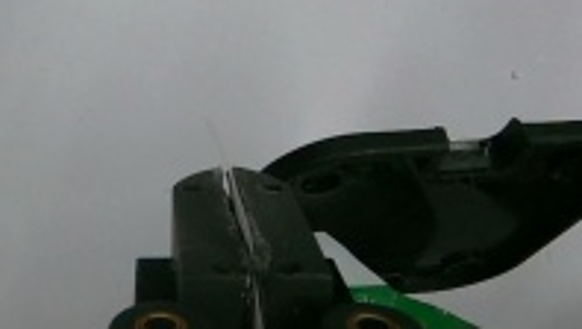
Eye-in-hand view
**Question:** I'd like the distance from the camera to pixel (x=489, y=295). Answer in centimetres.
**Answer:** 28.1 centimetres

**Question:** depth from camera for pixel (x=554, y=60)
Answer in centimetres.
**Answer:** 32.0 centimetres

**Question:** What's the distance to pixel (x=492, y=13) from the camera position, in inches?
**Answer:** 12.6 inches

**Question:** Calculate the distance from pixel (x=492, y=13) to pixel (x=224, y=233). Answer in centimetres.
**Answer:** 26.2 centimetres

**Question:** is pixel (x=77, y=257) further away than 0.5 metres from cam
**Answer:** no

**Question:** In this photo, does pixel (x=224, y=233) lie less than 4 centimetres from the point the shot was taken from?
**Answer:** no

